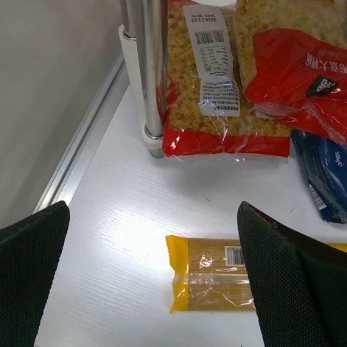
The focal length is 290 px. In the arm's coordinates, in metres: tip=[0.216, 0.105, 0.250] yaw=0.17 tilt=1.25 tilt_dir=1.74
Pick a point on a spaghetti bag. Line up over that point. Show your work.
Spaghetti bag: pixel (211, 283)
Spot straight below the gripper: (158, 252)
Gap right in the image ~ 0.063 m
Gap up in the image ~ -0.037 m
Image right, in the arm's axes = (cos(yaw), sin(yaw)) = (cos(0.17), sin(0.17)) = (0.986, 0.169)
Image up, in the arm's axes = (-sin(yaw), cos(yaw)) = (-0.169, 0.986)
Move = gap right * image right + gap up * image up = 0.063 * (0.986, 0.169) + (-0.037) * (-0.169, 0.986) = (0.068, -0.026) m
Target = tip + move = (0.216, 0.105) + (0.068, -0.026) = (0.284, 0.079) m
Length of the move = sqrt(0.068**2 + (-0.026)**2) = 0.073 m
Already lined up (within 0.02 m)? 0.073 >= 0.02, so no
